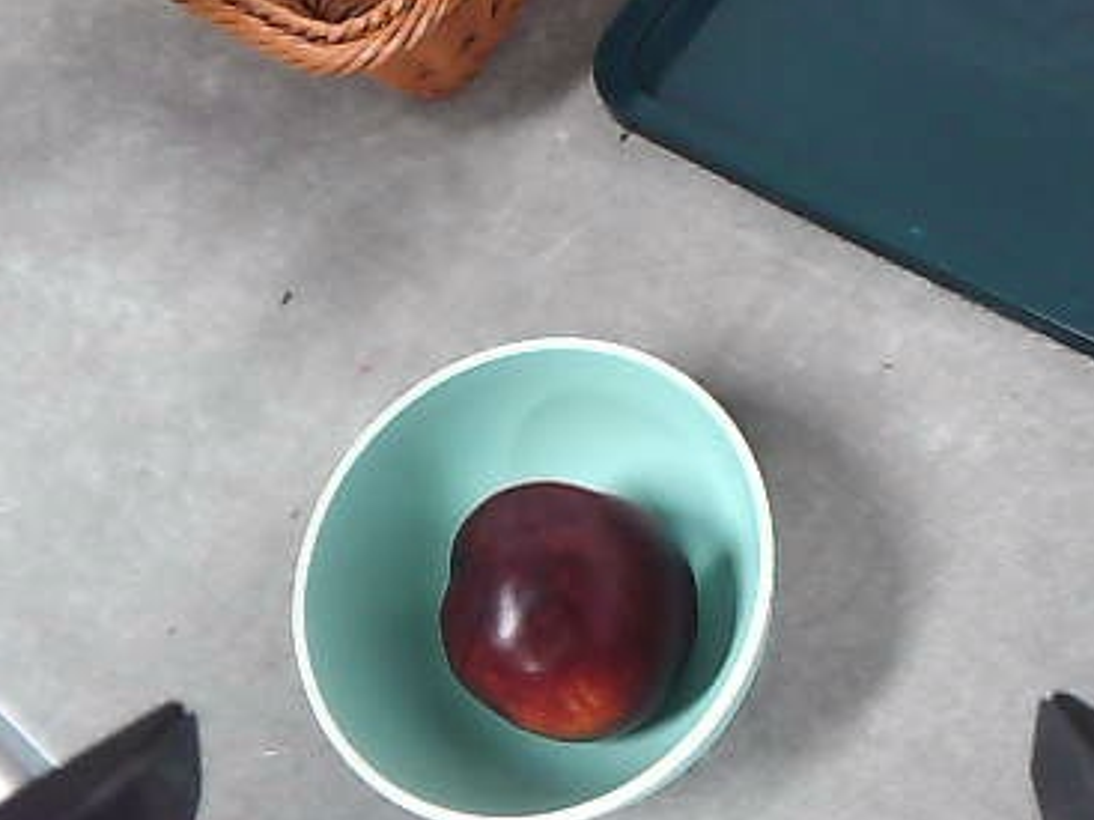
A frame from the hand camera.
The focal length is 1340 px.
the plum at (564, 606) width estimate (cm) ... 6.1
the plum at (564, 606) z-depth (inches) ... 12.1
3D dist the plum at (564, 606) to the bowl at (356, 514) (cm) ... 7.8
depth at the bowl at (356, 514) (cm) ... 35.8
